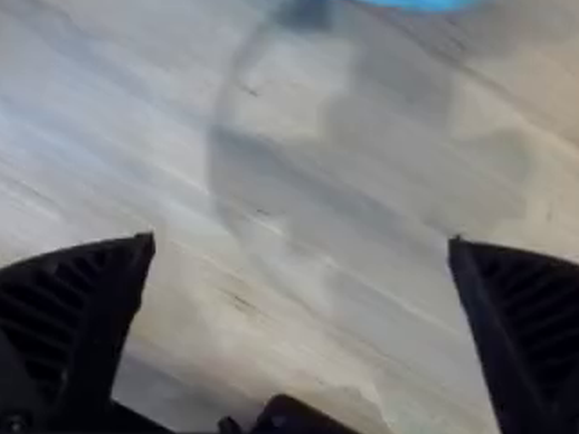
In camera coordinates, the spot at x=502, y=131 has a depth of 16 inches.
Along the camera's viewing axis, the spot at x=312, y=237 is 17 inches out.
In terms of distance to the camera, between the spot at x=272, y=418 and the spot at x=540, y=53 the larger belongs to the spot at x=272, y=418.
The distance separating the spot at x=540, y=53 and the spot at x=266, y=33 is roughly 6 inches.
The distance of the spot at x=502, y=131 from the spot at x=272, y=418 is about 10 inches.
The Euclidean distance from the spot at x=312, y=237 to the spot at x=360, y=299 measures 2 inches.
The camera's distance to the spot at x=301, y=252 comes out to 17 inches.
